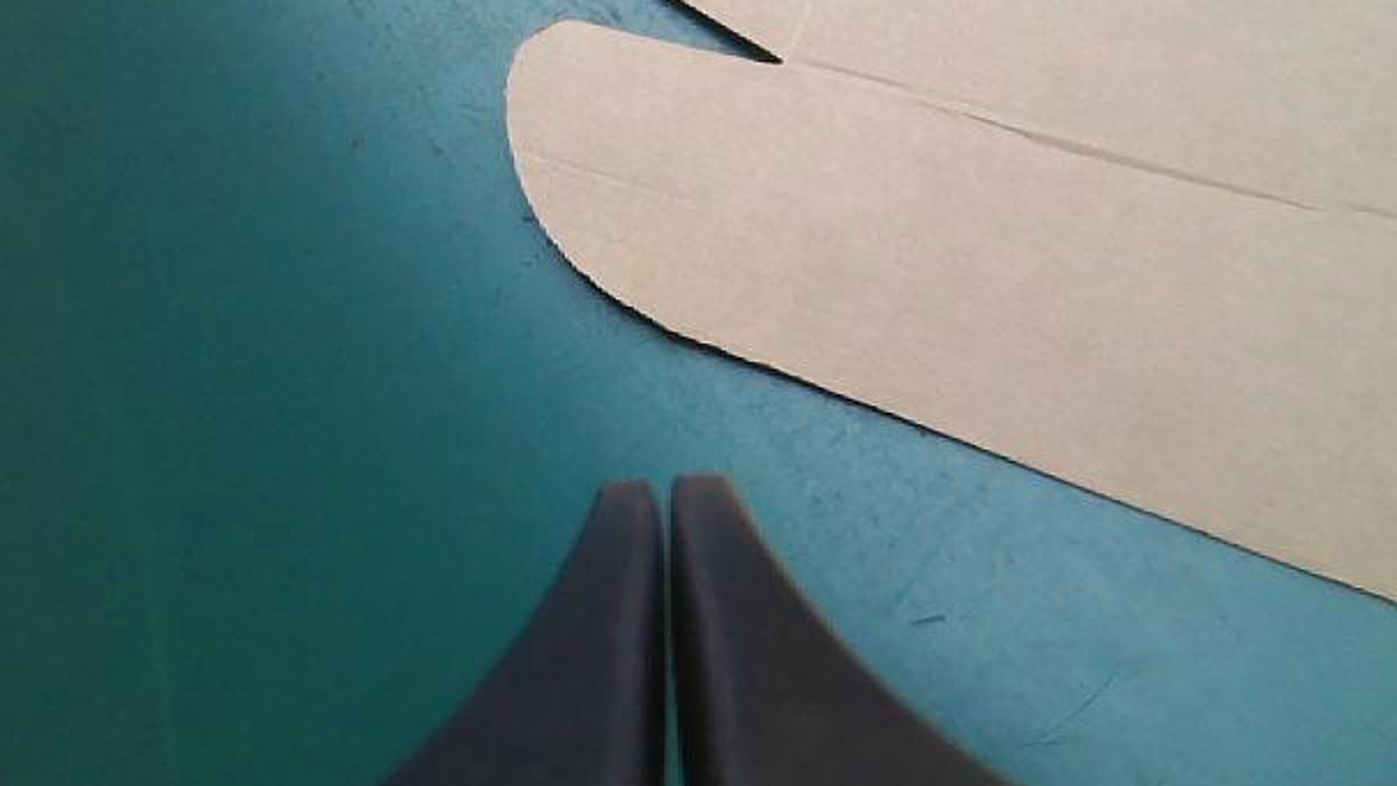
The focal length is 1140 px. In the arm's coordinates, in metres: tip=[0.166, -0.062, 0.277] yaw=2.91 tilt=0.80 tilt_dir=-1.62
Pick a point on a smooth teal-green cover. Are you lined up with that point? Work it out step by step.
Smooth teal-green cover: pixel (277, 402)
Going straight down, the gripper lands at: (810, 694)
Gap right in the image ≈ -0.172 m
Gap up in the image ≈ 0.100 m
Image right, in the arm's axes = (cos(yaw), sin(yaw)) = (cos(2.91), sin(2.91)) = (-0.973, 0.230)
Image up, in the arm's axes = (-sin(yaw), cos(yaw)) = (-0.230, -0.973)
Move = gap right · image right + gap up · image up = -0.172 · (-0.973, 0.230) + 0.100 · (-0.230, -0.973) = (0.144, -0.137) m
Target = tip + move = (0.166, -0.062) + (0.144, -0.137) = (0.310, -0.199) m
Distance to move = √(0.144² + (-0.137)²) = 0.199 m
Lined up (within 0.02 m)? 0.199 ≥ 0.02, so no
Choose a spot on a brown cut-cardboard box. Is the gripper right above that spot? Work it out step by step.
Brown cut-cardboard box: pixel (1052, 197)
Going straight down, the gripper lands at: (810, 694)
Gap right in the image ≈ 0.085 m
Gap up in the image ≈ 0.137 m
Image right, in the arm's axes = (cos(yaw), sin(yaw)) = (cos(2.91), sin(2.91)) = (-0.973, 0.230)
Image up, in the arm's axes = (-sin(yaw), cos(yaw)) = (-0.230, -0.973)
Move = gap right · image right + gap up · image up = 0.085 · (-0.973, 0.230) + 0.137 · (-0.230, -0.973) = (-0.114, -0.114) m
Target = tip + move = (0.166, -0.062) + (-0.114, -0.114) = (0.052, -0.176) m
Distance to move = √((-0.114)² + (-0.114)²) = 0.161 m
Lined up (within 0.02 m)? 0.161 ≥ 0.02, so no
